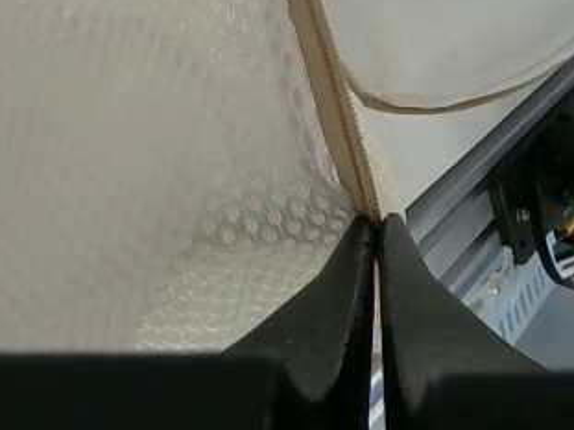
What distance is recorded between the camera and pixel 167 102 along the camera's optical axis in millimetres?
163

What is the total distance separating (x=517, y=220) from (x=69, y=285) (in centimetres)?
35.7

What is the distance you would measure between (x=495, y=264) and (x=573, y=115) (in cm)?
14.3

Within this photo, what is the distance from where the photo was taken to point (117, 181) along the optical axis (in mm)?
169

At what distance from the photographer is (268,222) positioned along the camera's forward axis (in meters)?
0.152

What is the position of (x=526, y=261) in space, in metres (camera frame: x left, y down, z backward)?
(-0.163, 0.032, -0.482)

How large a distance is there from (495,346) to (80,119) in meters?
0.125

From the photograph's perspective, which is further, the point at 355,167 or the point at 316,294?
the point at 355,167

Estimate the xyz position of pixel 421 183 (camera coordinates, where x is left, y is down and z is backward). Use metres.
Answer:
(-0.077, -0.018, -0.409)

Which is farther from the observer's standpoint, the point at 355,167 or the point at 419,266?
the point at 355,167

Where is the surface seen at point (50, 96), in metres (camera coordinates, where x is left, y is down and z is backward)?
(0.058, -0.030, -0.184)

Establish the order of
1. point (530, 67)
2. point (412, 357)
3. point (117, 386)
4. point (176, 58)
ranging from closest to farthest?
point (117, 386), point (412, 357), point (176, 58), point (530, 67)

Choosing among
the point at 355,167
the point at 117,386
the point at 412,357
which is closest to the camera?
the point at 117,386

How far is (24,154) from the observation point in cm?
18.7

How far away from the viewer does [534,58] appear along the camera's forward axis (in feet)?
0.857

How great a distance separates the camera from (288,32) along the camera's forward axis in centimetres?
14.8

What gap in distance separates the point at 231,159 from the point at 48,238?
0.181 ft

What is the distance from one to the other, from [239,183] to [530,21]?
0.525 ft

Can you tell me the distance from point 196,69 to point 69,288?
60 millimetres

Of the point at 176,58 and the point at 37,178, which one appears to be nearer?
the point at 176,58

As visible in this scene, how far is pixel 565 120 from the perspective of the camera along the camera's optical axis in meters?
0.502

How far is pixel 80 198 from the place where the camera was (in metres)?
0.176

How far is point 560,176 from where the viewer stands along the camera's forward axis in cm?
49.9
